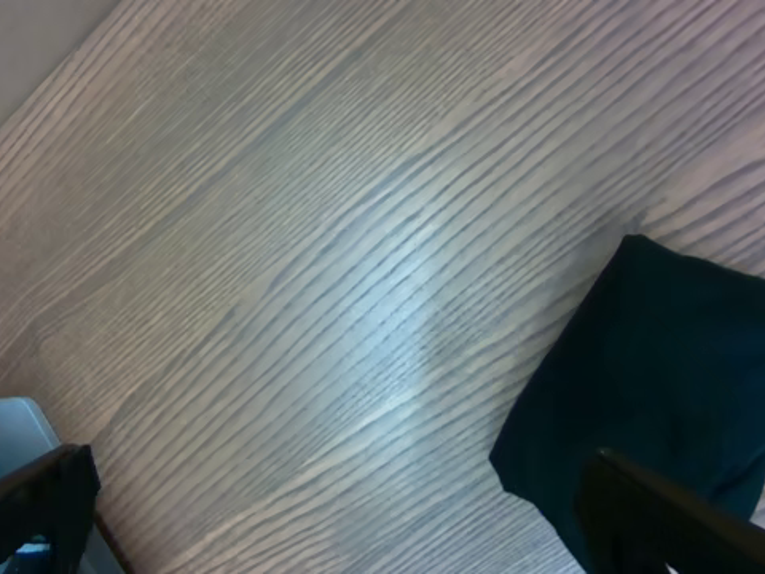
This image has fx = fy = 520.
How far does the hand have to reach forward to get level with the black cloth at (x=684, y=380)? Report lengths in millimeters.
Answer:
161 mm
Looking at the image, is the black cloth at (x=684, y=380) situated on the gripper's left or right?
Answer:
right
